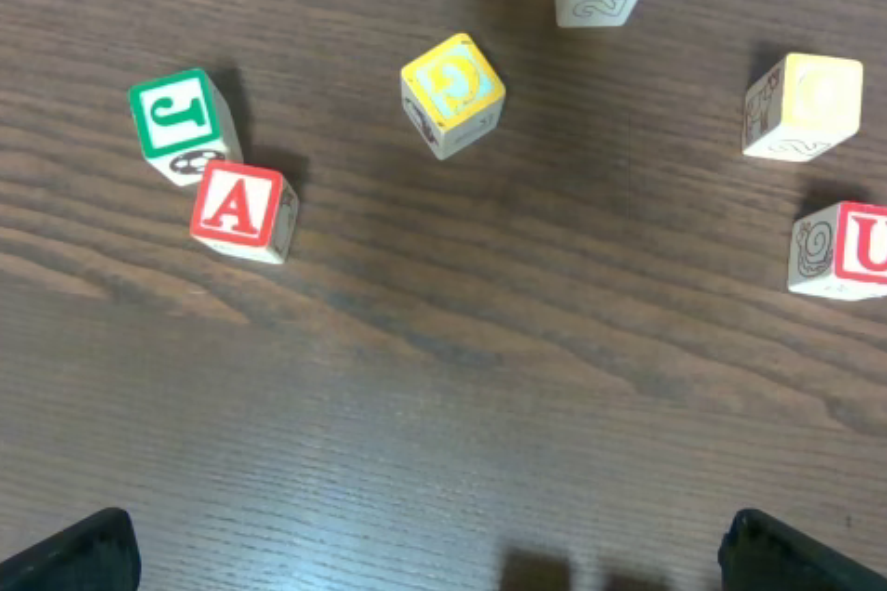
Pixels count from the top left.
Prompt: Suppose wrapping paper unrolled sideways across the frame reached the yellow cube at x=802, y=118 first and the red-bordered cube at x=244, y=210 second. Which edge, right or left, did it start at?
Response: right

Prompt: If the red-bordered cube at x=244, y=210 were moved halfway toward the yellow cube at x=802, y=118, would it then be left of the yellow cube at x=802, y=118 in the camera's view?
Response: yes

